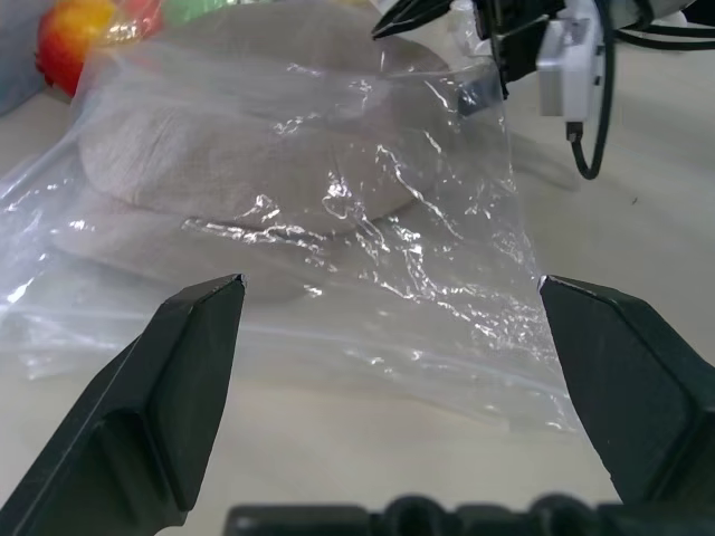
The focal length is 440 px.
Prompt: I'm trying to tell which is farther from the camera, the point at (249, 174) or the point at (133, 455).
Response: the point at (249, 174)

Prompt: Camera-to-point at (172, 487) range?
Response: approx. 6.6 centimeters

Prompt: How much distance separates the camera from the point at (655, 479)?
Response: approx. 6.5 centimeters

Prompt: What's the depth to the point at (411, 228)?
Response: approx. 20.5 centimeters

Prompt: how far away is the point at (531, 169) from the camera in this shot
Response: approx. 25.1 centimeters

Prompt: Tell me the distance from the viewpoint to the point at (208, 380).
Response: approx. 7.7 centimeters

